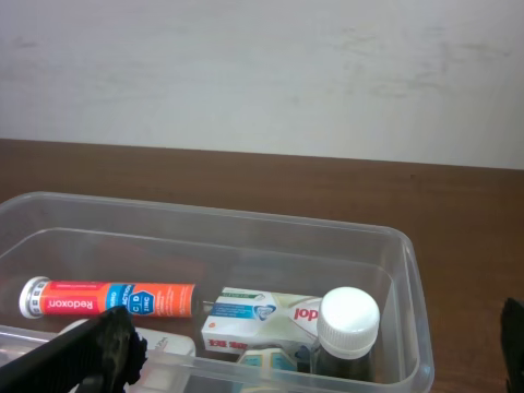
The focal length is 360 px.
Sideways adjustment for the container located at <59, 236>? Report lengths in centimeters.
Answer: It's 21.7cm to the left.
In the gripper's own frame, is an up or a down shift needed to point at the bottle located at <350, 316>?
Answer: It's down in the gripper's frame.
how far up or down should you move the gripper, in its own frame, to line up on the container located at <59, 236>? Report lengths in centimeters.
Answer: Go 9.1cm down.
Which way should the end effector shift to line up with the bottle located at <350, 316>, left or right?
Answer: That's right.
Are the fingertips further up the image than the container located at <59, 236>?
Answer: No.
